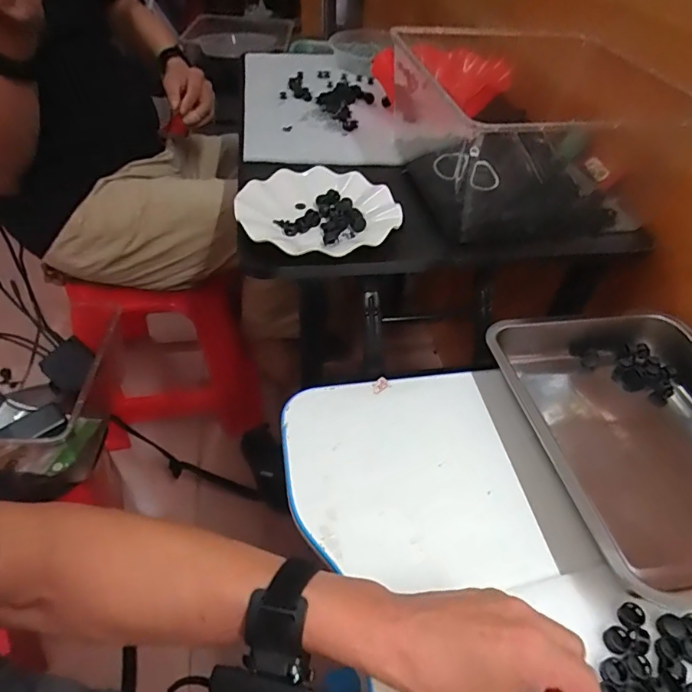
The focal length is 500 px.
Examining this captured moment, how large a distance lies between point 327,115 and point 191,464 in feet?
2.628

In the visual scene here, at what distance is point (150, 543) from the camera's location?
32.6 cm

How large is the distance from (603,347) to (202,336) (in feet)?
2.662

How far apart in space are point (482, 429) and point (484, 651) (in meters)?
0.251

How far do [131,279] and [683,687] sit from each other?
913 mm

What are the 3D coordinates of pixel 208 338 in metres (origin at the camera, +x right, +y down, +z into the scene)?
(-0.309, -0.016, 1.116)

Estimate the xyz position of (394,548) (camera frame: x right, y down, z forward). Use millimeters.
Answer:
(41, 171, 421)

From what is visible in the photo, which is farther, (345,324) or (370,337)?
(345,324)

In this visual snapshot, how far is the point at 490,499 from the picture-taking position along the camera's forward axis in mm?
456

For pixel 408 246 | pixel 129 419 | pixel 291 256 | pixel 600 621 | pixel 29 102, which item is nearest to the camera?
pixel 600 621

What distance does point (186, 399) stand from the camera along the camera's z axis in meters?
1.191

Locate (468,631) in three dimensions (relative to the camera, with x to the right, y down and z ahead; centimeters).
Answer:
(7.3, 17.0, 29.6)

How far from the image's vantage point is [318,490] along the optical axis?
17.83 inches

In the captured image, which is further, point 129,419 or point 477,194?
point 129,419

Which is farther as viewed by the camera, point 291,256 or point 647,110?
point 647,110

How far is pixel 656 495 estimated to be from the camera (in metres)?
0.465

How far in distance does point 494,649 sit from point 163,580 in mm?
206

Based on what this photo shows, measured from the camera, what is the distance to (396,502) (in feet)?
1.484

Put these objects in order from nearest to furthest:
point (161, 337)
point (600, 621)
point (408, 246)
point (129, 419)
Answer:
point (600, 621), point (408, 246), point (129, 419), point (161, 337)

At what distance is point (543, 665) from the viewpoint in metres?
0.282

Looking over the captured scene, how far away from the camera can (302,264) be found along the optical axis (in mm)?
525

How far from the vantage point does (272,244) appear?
51.7cm

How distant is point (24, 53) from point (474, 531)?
73.6 cm
